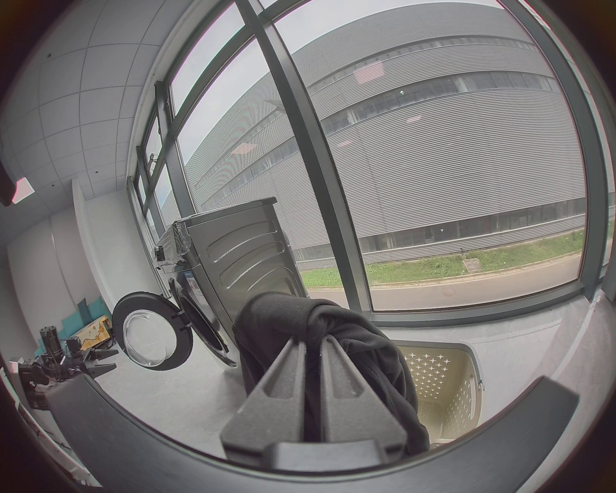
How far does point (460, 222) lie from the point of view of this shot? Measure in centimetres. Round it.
54 centimetres
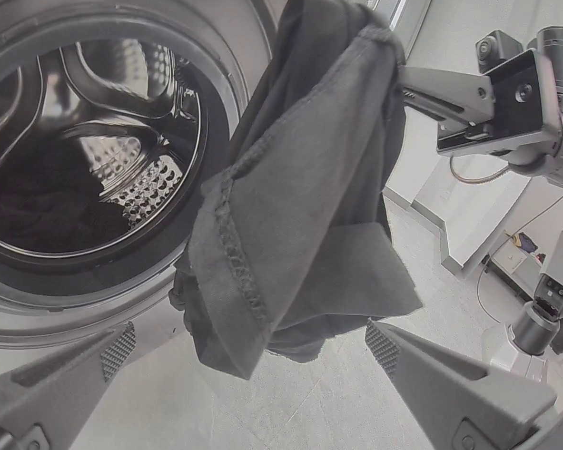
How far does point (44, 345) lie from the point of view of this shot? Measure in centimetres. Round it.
21 centimetres
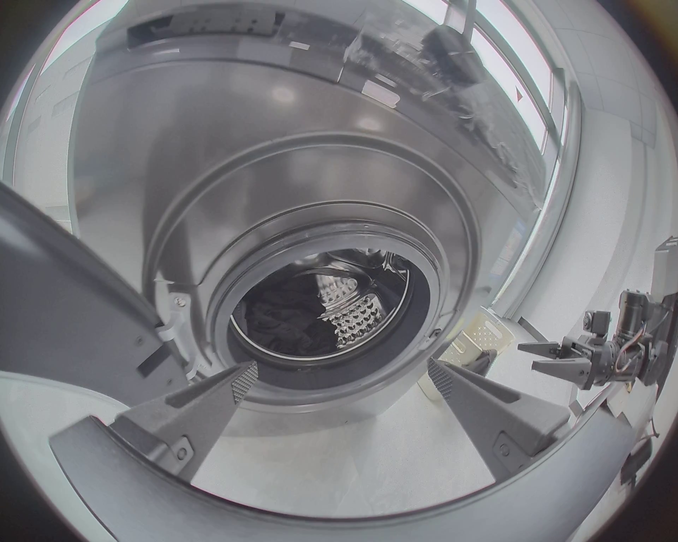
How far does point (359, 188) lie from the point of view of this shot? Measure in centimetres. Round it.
14 centimetres
